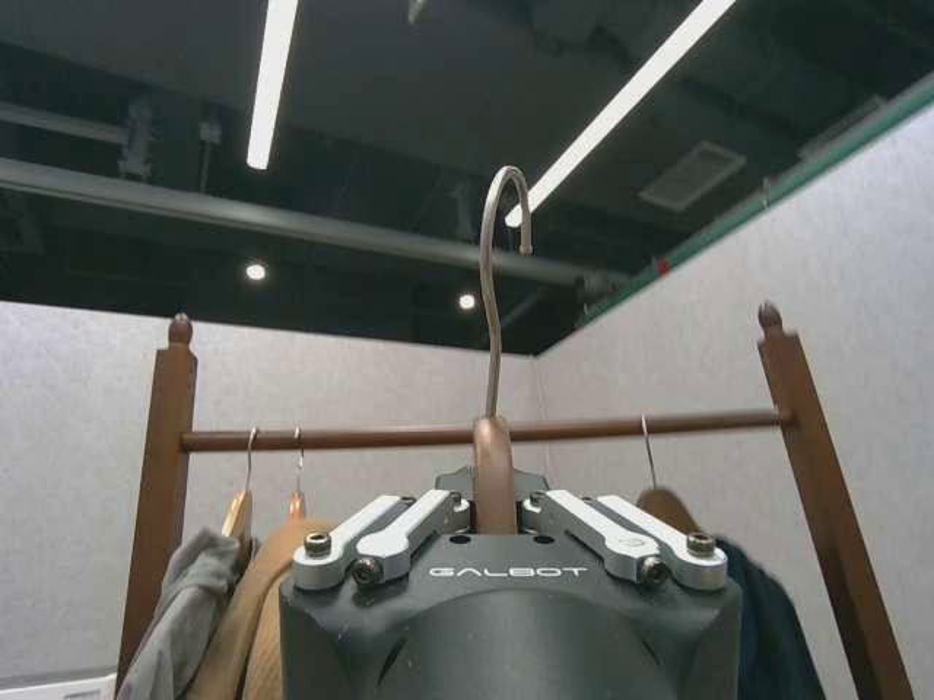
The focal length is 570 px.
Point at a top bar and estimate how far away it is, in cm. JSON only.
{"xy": [355, 438], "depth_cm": 64.2}
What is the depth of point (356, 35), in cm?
293.3
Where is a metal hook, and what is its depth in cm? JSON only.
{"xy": [644, 426], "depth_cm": 68.3}
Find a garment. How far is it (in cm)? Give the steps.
Location: (199, 576)
Endpoints: (155, 611), (210, 633)
Apparent size = sqrt((210 - 155)^2 + (633 - 611)^2) = 59 px
Physical size: about 4.7 cm
Distance from the camera = focal length * physical size / apparent size = 570 * 4.7 / 59 = 45.4 cm
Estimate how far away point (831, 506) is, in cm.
65.7
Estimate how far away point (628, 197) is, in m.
4.272
